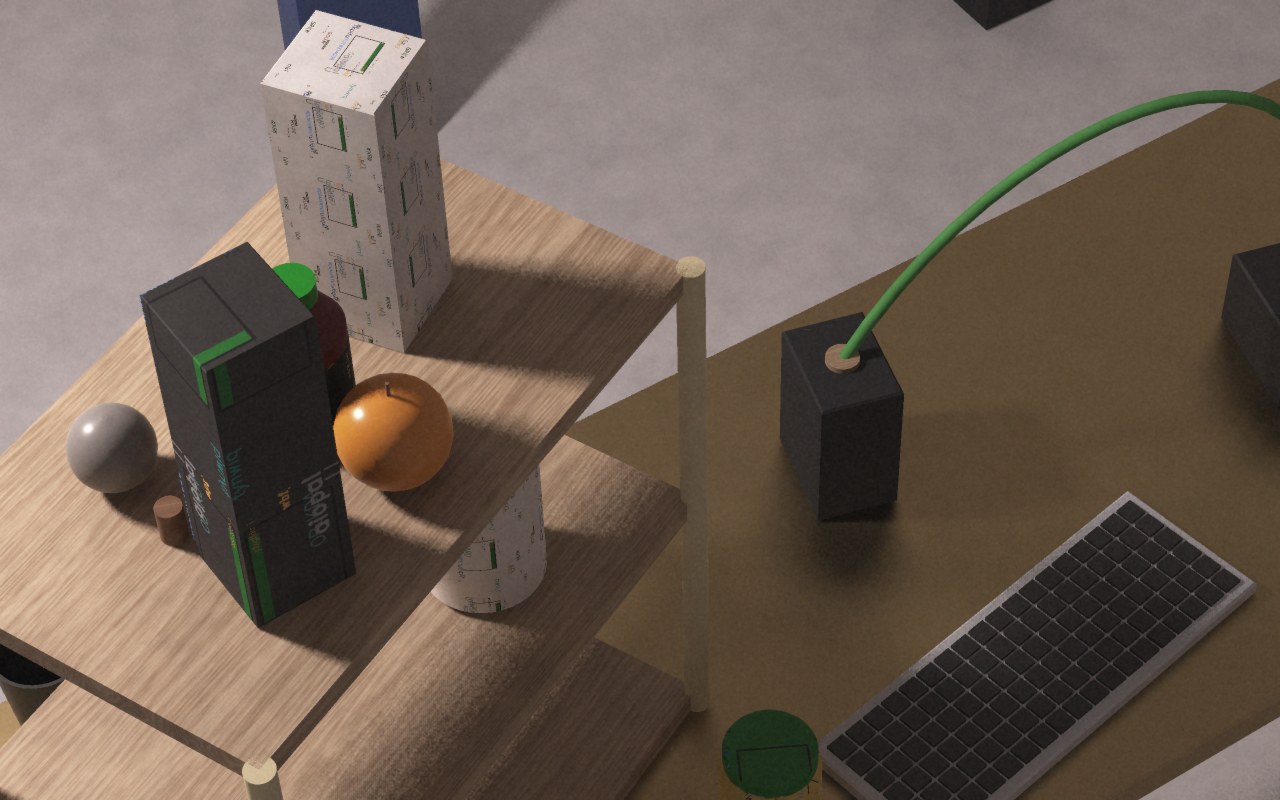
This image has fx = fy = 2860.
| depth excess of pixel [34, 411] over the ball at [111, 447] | 1.74 m. |
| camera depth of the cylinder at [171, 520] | 1.65 m. |
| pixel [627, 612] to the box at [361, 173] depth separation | 0.56 m. |
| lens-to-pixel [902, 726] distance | 2.11 m. |
